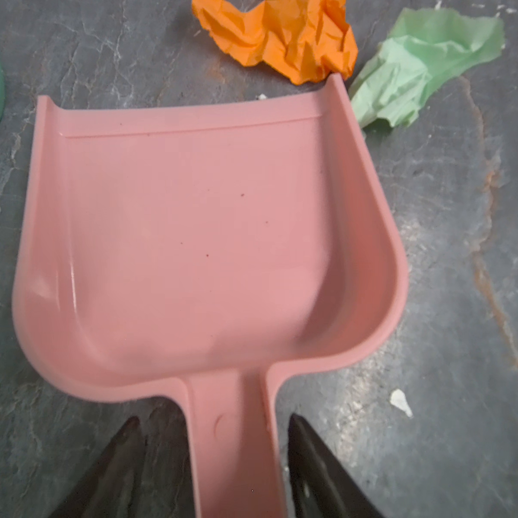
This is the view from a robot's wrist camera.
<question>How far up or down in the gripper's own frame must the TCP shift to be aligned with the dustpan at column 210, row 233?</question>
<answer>In the gripper's frame, the vertical correction needed to align with the dustpan at column 210, row 233 is 3.9 cm up.</answer>
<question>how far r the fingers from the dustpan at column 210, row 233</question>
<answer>From the end effector fingertips to the dustpan at column 210, row 233 it is 7.5 cm.</answer>
